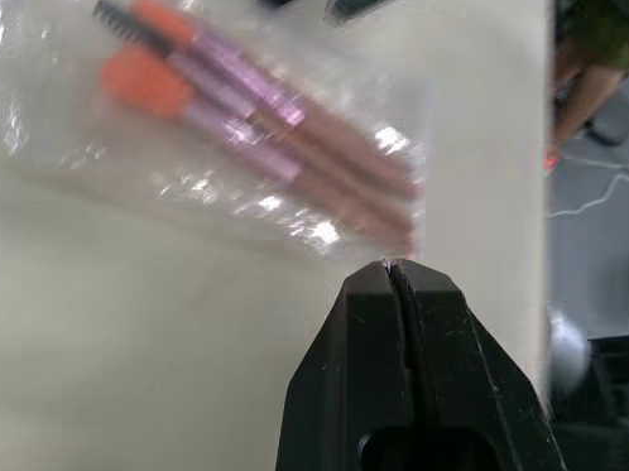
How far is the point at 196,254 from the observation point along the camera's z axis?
13.3 cm

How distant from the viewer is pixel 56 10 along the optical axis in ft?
0.48

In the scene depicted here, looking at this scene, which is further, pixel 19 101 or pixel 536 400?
pixel 19 101

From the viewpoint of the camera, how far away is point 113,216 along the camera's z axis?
5.08 inches

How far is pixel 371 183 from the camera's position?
0.539 ft

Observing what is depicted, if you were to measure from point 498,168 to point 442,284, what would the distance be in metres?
0.14

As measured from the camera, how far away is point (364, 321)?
68 millimetres

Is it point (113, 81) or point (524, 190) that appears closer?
point (113, 81)

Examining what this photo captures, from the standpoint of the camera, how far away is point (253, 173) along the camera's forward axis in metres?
0.15

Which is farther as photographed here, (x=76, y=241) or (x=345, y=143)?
(x=345, y=143)

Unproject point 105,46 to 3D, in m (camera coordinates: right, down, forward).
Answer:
(-0.061, -0.055, 0.149)

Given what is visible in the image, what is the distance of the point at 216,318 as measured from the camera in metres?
0.13

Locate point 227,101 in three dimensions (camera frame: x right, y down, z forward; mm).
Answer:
(-26, -41, 155)

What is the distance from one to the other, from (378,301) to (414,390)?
0.01 m

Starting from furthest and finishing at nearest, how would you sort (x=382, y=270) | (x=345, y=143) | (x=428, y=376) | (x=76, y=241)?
(x=345, y=143)
(x=76, y=241)
(x=382, y=270)
(x=428, y=376)

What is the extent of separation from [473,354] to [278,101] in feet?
0.39

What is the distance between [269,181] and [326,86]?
0.163 feet

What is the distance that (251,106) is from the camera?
15.8cm

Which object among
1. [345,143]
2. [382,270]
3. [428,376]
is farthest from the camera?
[345,143]

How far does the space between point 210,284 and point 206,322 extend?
0.01 metres

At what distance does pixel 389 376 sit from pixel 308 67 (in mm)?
144

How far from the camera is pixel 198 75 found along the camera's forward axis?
5.98 inches

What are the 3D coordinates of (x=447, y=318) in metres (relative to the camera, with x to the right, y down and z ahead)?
(0.019, 0.012, 0.069)
